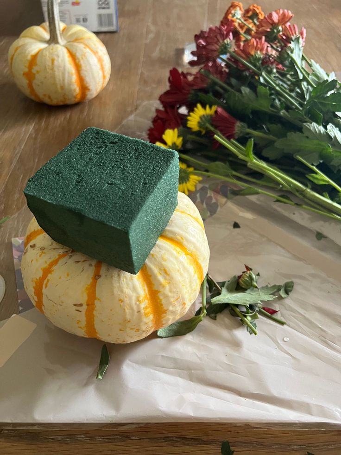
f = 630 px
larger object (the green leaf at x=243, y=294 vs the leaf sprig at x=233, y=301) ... The leaf sprig
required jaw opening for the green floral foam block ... 8.3 cm
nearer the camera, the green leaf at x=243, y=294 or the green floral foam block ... The green floral foam block
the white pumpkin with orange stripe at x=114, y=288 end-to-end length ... 12.1 cm
